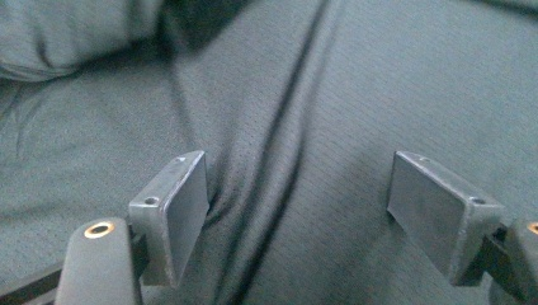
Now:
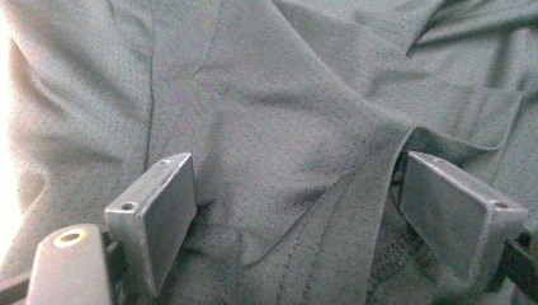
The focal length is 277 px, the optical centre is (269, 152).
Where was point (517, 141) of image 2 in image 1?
out of view
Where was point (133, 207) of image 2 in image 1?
on the gripper
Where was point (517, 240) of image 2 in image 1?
on the gripper
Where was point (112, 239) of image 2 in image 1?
on the gripper
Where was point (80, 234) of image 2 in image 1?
on the gripper
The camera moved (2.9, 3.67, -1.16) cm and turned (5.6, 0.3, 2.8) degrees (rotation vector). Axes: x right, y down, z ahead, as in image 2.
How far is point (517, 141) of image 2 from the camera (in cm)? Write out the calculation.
Same point in image 1: out of view, so can't triangulate
Depth: about 11.5 cm
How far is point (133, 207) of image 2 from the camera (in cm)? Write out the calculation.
Same point in image 1: it moves with the camera, so can't triangulate
Depth: about 6.5 cm
